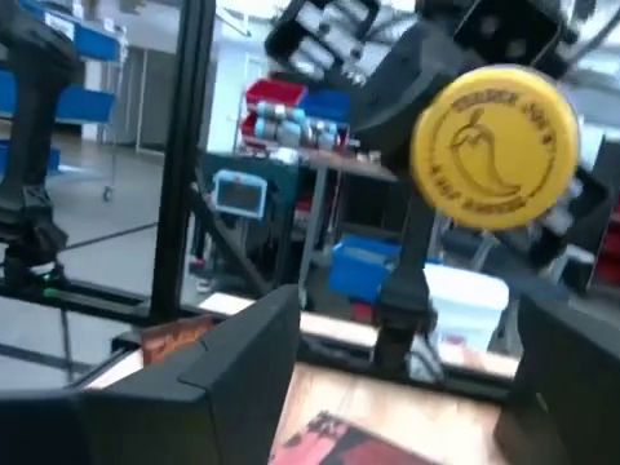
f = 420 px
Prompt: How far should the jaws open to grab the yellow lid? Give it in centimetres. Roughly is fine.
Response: Approx. 5 cm.

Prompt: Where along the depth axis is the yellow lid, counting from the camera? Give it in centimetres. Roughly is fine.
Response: Approx. 12 cm.

